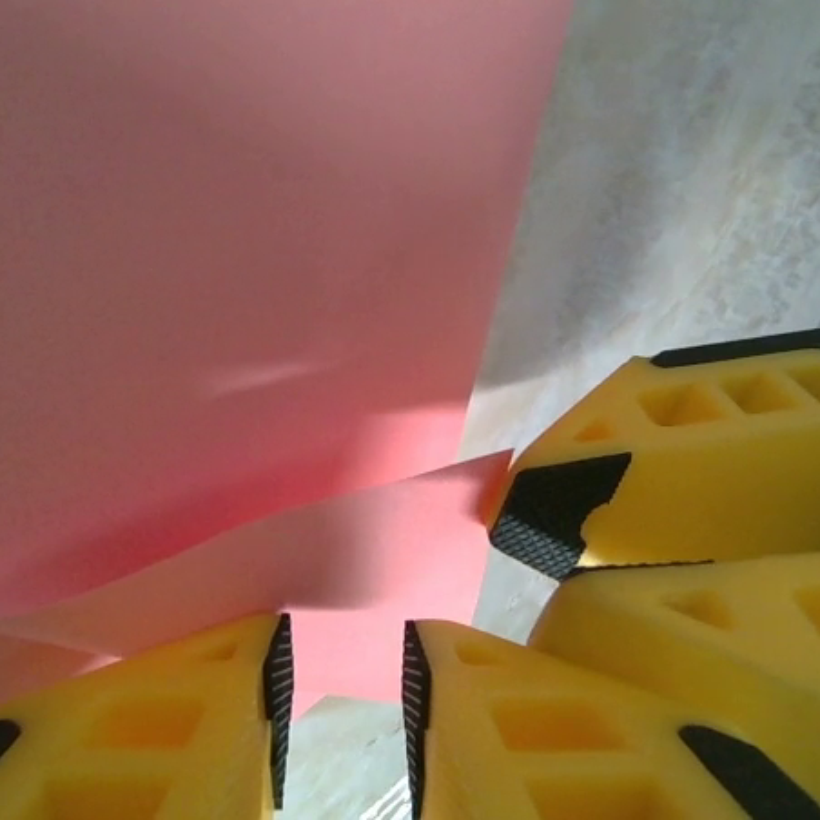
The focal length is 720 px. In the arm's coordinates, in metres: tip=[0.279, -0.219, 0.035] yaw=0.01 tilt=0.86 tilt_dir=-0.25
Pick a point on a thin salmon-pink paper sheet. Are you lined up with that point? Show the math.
Thin salmon-pink paper sheet: at (144, 225)
Where the gripper would land, going straight down: (245, 568)
Gap right in the image ≈ -0.006 m
Gap up in the image ≈ 0.055 m
Image right, in the arm's axes = (cos(yaw), sin(yaw)) = (cos(0.01), sin(0.01)) = (1.000, 0.010)
Image up, in the arm's axes = (-sin(yaw), cos(yaw)) = (-0.010, 1.000)
Move = gap right * image right + gap up * image up = -0.006 * (1.000, 0.010) + 0.055 * (-0.010, 1.000) = (-0.007, 0.055) m
Target = tip + move = (0.279, -0.219) + (-0.007, 0.055) = (0.272, -0.164) m
Length of the move = sqrt((-0.007)^2 + 0.055^2) = 0.055 m
Lined up (within 0.02 m)? 0.055 >= 0.02, so no
